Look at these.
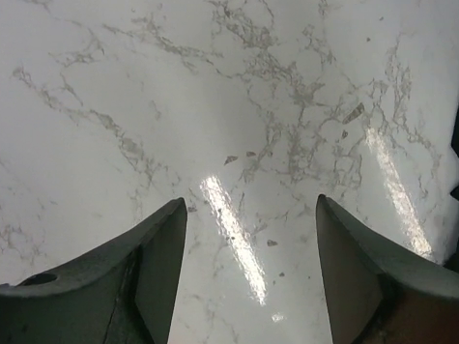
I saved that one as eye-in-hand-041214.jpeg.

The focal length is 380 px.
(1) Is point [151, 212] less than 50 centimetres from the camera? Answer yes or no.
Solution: Yes
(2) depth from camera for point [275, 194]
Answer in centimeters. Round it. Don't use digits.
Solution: Thirty-seven centimetres
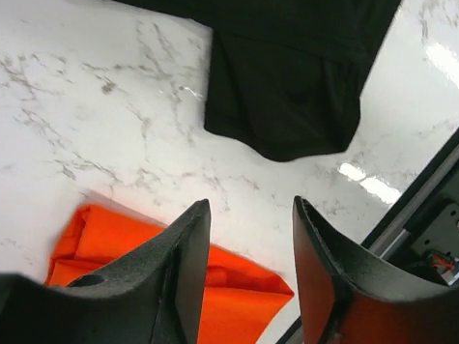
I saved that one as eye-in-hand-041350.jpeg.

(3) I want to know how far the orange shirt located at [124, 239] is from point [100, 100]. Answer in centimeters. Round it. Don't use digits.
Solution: Eleven centimetres
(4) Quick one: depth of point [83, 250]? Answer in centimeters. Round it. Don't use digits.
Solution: Thirty centimetres
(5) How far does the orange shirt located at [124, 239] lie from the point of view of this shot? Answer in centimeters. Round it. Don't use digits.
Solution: Thirty centimetres
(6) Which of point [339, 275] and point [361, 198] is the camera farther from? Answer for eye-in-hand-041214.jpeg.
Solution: Point [361, 198]
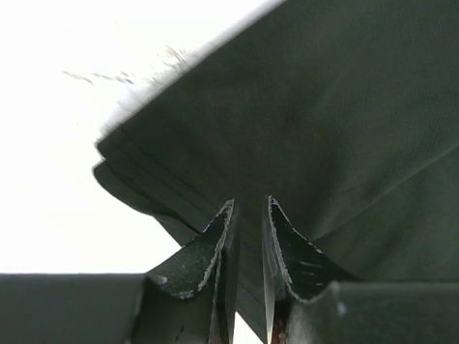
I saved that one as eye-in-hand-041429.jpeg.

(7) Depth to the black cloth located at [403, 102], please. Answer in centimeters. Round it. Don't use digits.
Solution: Eighteen centimetres
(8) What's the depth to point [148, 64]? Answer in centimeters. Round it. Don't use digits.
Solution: Seventeen centimetres
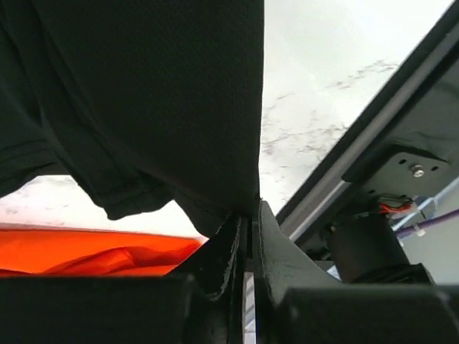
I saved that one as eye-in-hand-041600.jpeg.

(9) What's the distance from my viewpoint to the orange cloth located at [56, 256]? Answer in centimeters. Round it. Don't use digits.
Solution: Thirty centimetres
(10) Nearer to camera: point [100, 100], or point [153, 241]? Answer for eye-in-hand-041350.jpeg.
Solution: Point [153, 241]
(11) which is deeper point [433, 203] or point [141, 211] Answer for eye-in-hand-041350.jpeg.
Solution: Point [433, 203]
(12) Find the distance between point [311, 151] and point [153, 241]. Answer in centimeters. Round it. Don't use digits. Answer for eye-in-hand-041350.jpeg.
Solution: Twenty-two centimetres
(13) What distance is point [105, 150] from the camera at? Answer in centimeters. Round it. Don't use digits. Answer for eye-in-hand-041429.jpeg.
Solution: Eighteen centimetres
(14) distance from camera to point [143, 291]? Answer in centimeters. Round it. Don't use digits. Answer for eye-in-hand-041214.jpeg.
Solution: Ten centimetres
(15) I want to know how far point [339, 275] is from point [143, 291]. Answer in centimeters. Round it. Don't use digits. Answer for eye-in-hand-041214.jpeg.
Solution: Six centimetres
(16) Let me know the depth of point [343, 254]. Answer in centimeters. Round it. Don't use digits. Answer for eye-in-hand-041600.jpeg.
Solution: Thirty-three centimetres
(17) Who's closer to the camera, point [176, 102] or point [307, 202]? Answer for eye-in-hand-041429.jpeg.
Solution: Point [176, 102]
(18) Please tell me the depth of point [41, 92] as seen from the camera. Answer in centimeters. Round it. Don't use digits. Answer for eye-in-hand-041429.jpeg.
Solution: Seventeen centimetres
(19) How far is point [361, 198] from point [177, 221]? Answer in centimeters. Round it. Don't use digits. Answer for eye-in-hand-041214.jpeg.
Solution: Twenty-seven centimetres
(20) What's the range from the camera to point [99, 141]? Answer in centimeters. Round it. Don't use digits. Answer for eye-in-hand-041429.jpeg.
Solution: Eighteen centimetres
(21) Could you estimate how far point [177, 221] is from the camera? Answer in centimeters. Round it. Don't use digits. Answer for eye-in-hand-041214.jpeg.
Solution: Thirteen centimetres
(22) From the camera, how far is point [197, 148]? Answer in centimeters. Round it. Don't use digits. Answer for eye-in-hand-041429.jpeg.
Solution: Eighteen centimetres
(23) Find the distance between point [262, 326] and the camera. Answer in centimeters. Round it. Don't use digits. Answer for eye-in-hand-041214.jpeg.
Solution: Thirty-eight centimetres
